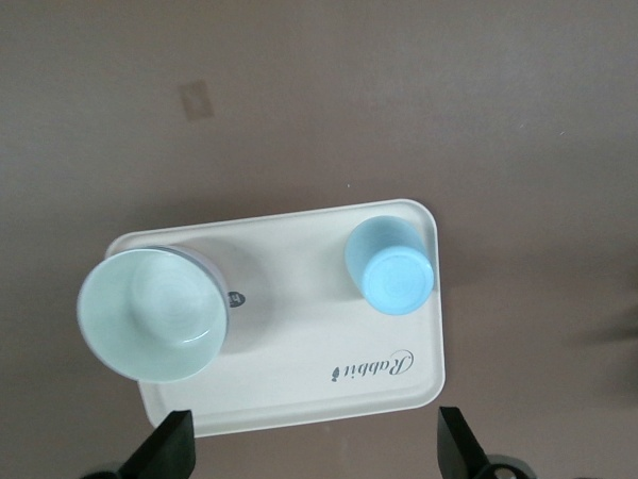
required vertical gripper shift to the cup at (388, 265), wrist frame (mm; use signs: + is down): -45
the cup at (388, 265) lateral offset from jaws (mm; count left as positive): -44
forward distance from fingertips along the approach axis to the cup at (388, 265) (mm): 150
